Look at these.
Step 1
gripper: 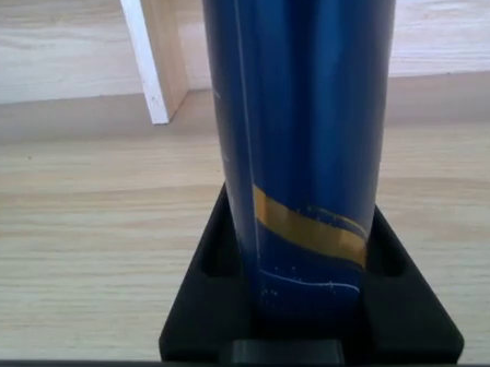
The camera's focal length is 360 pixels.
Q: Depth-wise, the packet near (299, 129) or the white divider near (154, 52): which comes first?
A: the packet
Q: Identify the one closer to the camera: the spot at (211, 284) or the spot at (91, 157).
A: the spot at (211, 284)
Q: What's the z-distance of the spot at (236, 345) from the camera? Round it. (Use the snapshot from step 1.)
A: 6cm
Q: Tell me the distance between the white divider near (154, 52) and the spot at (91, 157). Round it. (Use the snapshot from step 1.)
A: 12cm
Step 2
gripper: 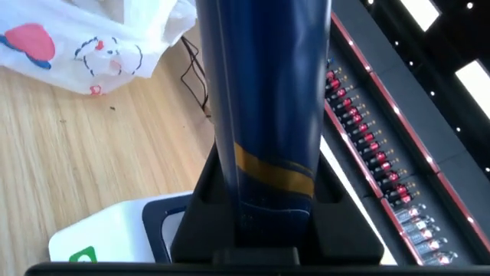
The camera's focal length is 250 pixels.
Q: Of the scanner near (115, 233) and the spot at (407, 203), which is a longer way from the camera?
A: the spot at (407, 203)
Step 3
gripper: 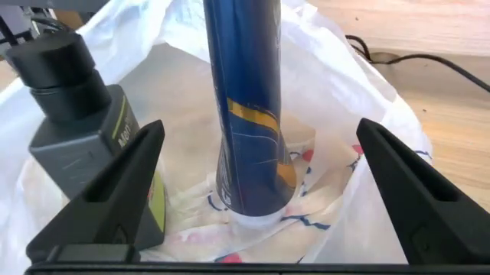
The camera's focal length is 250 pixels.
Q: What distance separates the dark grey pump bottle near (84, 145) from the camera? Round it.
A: 11cm
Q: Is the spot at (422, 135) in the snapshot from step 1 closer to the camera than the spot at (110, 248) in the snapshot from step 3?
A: nope
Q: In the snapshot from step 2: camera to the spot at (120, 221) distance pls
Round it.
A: 14cm
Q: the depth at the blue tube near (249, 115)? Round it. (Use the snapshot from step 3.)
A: 10cm
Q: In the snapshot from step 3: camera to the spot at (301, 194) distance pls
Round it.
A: 18cm
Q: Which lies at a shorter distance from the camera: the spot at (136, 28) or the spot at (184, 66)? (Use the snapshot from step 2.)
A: the spot at (136, 28)
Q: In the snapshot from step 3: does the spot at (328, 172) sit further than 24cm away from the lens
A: nope
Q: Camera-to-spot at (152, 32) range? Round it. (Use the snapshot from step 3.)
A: 18cm
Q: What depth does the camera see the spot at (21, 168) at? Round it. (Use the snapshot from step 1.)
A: 33cm
